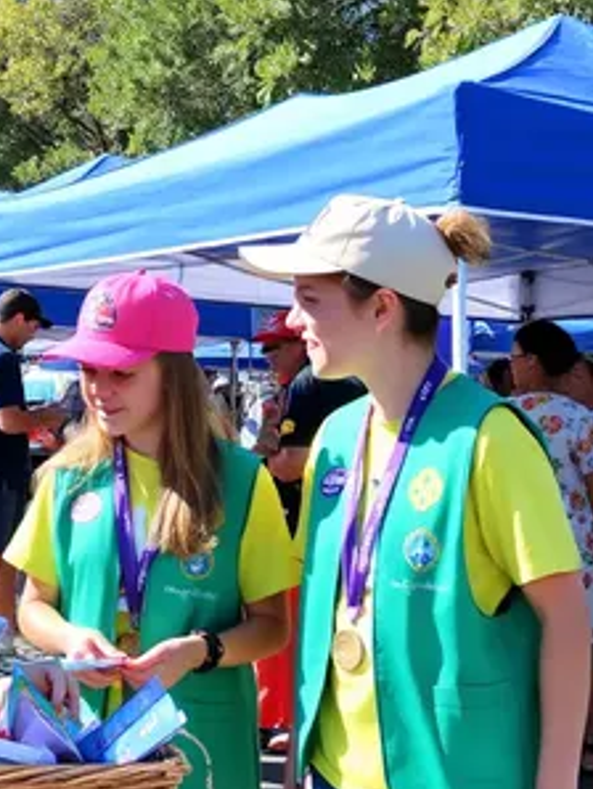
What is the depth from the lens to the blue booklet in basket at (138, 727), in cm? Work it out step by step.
Edges: (83, 762), (172, 698)
True size across the line of sight ≈ 11.5 cm
Apparent size = √((172 − 83)² + (762 − 698)²) = 110 px
Focal length ≈ 1460 px
Depth = focal length × true size / apparent size = 1460 × 11.5 / 110 = 152.6 cm
